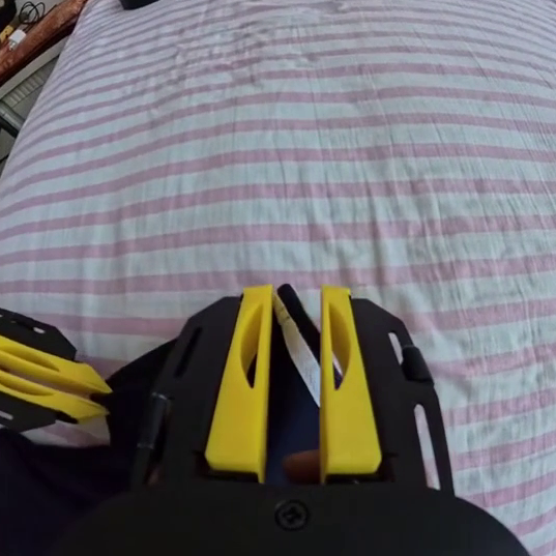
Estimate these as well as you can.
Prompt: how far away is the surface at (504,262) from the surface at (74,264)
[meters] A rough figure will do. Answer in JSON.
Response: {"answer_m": 0.50}

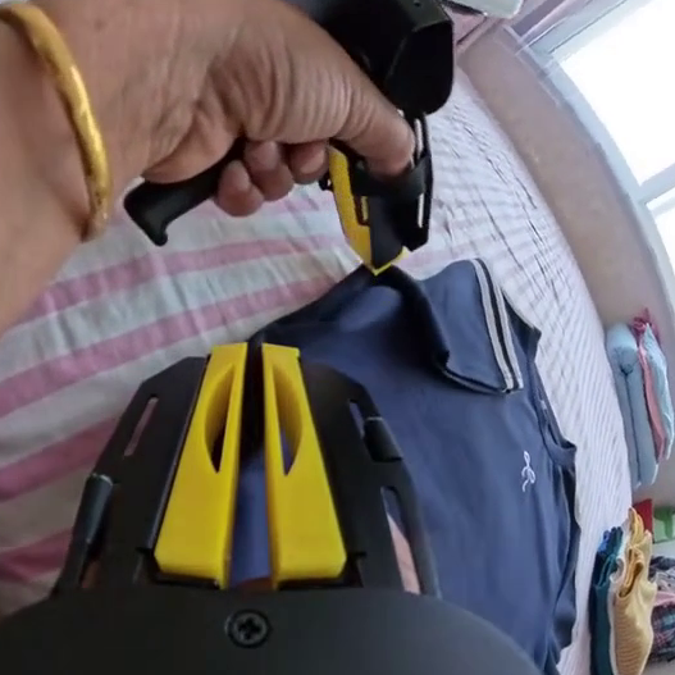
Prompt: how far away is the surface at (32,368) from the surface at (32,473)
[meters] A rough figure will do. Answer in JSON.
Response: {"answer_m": 0.06}

